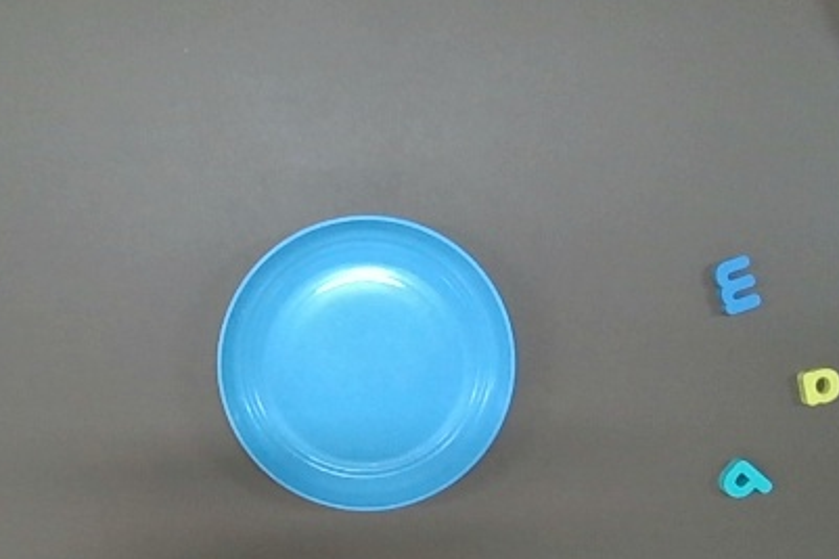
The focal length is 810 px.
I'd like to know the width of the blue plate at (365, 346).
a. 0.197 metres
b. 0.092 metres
a. 0.197 metres

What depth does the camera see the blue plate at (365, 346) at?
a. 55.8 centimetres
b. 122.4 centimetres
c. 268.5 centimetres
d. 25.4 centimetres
a. 55.8 centimetres

